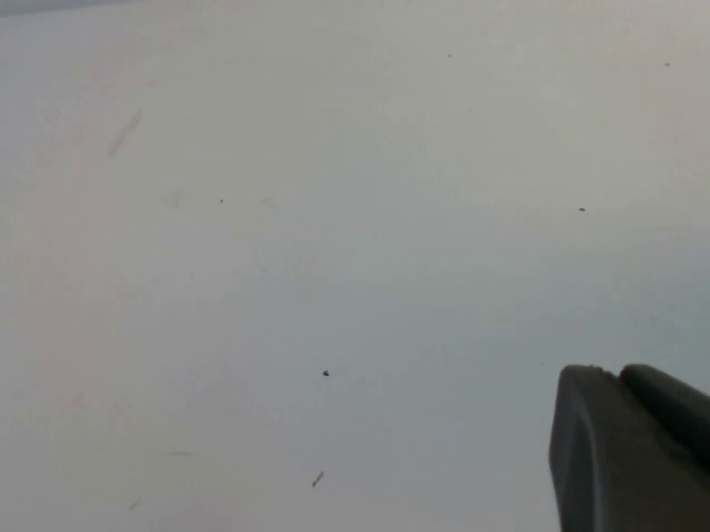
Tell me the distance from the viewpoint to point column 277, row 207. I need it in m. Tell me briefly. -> Depth: 0.415 m.
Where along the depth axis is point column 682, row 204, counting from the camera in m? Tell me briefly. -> Somewhere near 0.386 m.
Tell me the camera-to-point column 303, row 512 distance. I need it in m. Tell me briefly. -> Close to 0.287 m.
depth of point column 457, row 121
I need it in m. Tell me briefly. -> 0.454 m.
